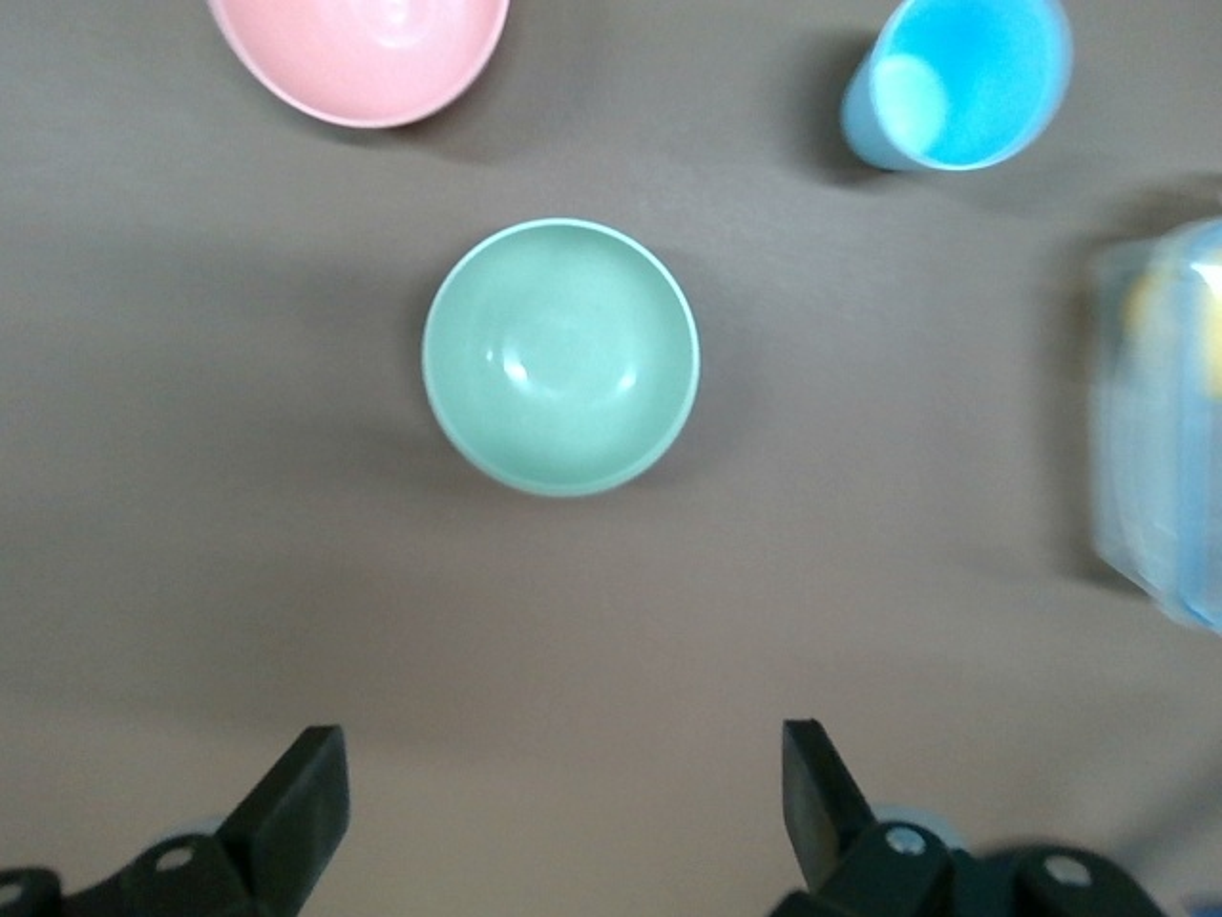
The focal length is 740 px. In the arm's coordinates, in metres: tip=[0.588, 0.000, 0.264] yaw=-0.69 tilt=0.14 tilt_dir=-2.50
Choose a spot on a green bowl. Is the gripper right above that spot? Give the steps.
Green bowl: pixel (562, 344)
Going straight down, the gripper lands at: (603, 469)
Gap right in the image ≈ -0.023 m
Gap up in the image ≈ 0.061 m
Image right, in the arm's axes = (cos(yaw), sin(yaw)) = (cos(-0.69), sin(-0.69)) = (0.771, -0.637)
Image up, in the arm's axes = (-sin(yaw), cos(yaw)) = (0.637, 0.771)
Move = gap right × image right + gap up × image up = -0.023 × (0.771, -0.637) + 0.061 × (0.637, 0.771) = (0.021, 0.062) m
Goal = tip + move = (0.588, 0.000) + (0.021, 0.062) = (0.609, 0.062) m
Distance to move = √(0.021² + 0.062²) = 0.065 m
Lined up (within 0.02 m)? 0.065 ≥ 0.02, so no
